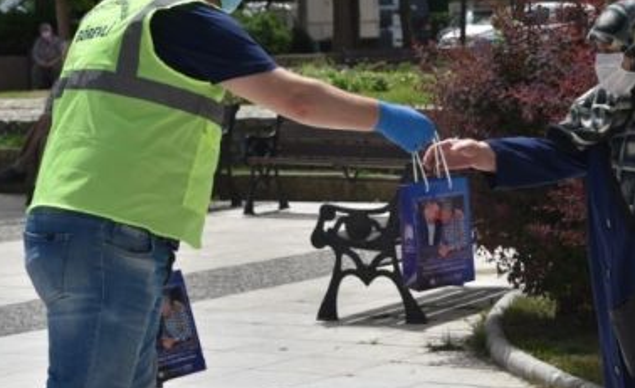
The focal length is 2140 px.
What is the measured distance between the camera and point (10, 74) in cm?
3890

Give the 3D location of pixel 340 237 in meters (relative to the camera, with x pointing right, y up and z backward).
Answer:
(0.12, -0.24, -11.65)

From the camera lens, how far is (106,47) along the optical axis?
5.54 m

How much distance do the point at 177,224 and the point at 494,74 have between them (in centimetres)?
508

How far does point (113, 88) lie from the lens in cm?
553

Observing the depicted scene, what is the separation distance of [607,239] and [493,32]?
17.5 ft

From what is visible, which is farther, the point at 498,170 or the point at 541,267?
the point at 541,267

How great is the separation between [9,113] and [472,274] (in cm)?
2100

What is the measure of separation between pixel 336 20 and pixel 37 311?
35291 mm

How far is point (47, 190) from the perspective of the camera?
5575 mm

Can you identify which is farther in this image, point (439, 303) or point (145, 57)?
point (439, 303)

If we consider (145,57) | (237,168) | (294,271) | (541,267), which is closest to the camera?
(145,57)

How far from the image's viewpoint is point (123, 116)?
5527mm

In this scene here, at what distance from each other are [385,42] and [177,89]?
5087 centimetres

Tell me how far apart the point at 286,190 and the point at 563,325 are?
7340mm

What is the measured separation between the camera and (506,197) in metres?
10.2

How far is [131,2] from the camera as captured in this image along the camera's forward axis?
558cm

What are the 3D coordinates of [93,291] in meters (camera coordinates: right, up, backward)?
(-0.57, -0.25, -5.52)

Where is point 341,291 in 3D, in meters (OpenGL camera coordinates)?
(0.14, -0.57, -12.53)

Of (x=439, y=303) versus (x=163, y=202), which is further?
(x=439, y=303)

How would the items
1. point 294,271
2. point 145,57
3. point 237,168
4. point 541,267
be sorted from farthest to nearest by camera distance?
point 237,168 → point 294,271 → point 541,267 → point 145,57

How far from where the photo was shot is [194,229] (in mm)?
5656

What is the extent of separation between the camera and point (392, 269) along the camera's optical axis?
11.8 m
